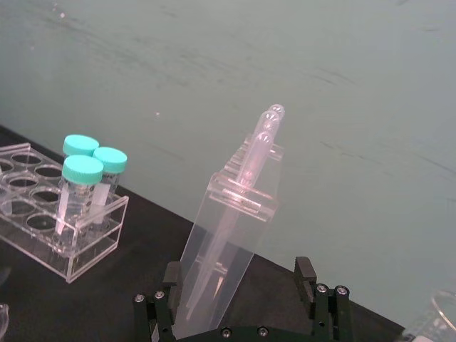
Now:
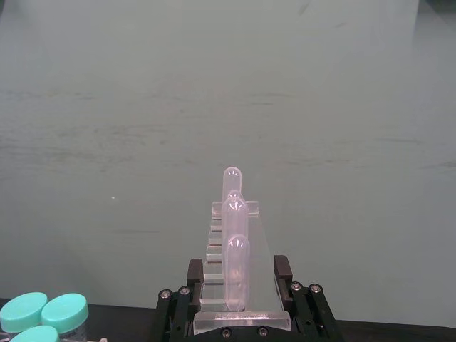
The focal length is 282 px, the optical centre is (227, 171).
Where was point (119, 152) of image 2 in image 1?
[178, 74]
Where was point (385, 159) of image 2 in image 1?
[413, 176]
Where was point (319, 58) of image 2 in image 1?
[396, 56]
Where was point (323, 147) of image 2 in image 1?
[361, 142]
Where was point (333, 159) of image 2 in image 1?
[365, 157]
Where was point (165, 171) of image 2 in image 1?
[211, 107]
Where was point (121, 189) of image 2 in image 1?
[167, 108]
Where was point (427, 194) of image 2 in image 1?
[438, 225]
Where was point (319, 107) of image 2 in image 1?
[375, 103]
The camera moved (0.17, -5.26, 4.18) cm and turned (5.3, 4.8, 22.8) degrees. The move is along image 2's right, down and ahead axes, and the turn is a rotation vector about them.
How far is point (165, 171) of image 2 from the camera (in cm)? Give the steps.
Same point in image 1: (211, 107)
Lens distortion: small
With the camera's turn undone = (211, 107) rotated by (-5.3, -4.8, -22.8) degrees = (170, 148)
Parallax in y = 148 − 171 = -23 px
Pixels from centre = 148 − 171 = -23 px
Depth = (focal length × move down − pixels from centre × move ahead) / parallax = (282 × (-5.26) − (-23) × 4.18) / (-23) = (-1483.32 − (-96.14)) / (-23) = -1387.18 / (-23) = 60.3 cm
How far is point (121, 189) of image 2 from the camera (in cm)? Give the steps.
Same point in image 1: (167, 108)
Lens distortion: small
With the camera's turn undone = (167, 108) rotated by (-5.3, -4.8, -22.8) degrees = (128, 166)
Parallax in y = 166 − 189 = -23 px
Pixels from centre = 166 − 171 = -5 px
Depth = (focal length × move down − pixels from centre × move ahead) / parallax = (282 × (-5.26) − (-5) × 4.18) / (-23) = (-1483.32 − (-20.9)) / (-23) = -1462.42 / (-23) = 63.6 cm
